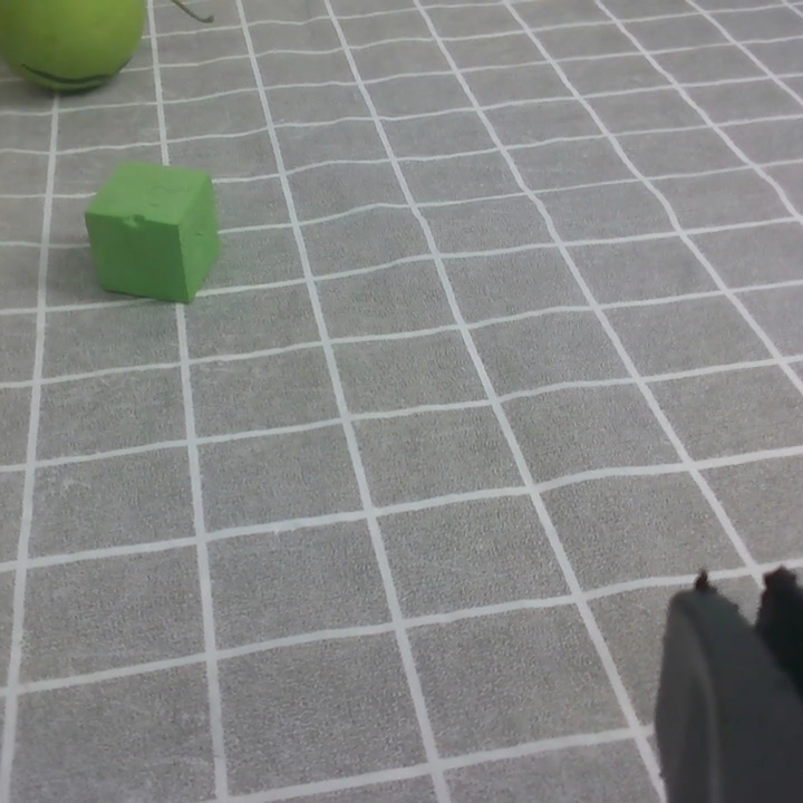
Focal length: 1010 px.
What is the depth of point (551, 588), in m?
0.268
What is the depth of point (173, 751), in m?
0.239
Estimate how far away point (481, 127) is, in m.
0.449
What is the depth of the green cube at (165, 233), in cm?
36.9
